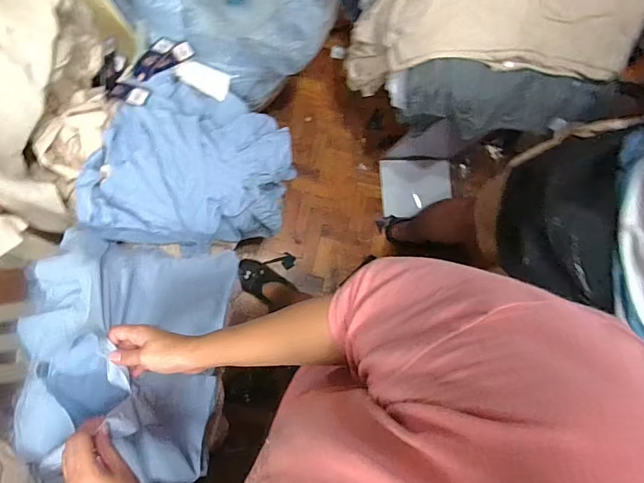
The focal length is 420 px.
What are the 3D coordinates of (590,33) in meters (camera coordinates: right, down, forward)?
(0.589, -0.462, 0.991)

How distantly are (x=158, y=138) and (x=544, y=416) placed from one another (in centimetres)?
81.5

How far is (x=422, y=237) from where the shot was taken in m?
1.277

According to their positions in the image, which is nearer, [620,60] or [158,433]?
[158,433]

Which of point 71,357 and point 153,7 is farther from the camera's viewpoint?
point 153,7

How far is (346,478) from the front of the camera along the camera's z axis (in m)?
0.217

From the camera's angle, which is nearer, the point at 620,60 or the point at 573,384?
the point at 573,384

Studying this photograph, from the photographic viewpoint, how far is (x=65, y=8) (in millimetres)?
644

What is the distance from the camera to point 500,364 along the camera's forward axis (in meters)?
0.182

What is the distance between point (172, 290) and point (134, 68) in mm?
528

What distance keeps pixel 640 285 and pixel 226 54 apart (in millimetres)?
860

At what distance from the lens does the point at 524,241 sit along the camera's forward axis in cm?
60.0

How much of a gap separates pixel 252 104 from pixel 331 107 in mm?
485

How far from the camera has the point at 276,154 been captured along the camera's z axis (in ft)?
3.086

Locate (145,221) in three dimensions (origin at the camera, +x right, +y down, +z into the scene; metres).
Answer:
(-0.360, -0.041, 0.807)

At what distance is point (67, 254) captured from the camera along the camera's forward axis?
67.5cm

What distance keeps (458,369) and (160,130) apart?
777 mm

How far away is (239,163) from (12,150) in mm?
416

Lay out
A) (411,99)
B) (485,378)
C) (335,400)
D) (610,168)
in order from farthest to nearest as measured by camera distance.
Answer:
(411,99) > (610,168) > (335,400) > (485,378)

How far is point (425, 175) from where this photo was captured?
156.5 cm

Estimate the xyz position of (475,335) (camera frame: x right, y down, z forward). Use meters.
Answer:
(0.072, 0.045, 0.208)

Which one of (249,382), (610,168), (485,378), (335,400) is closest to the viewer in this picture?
(485,378)

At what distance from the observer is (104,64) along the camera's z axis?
82.0 cm
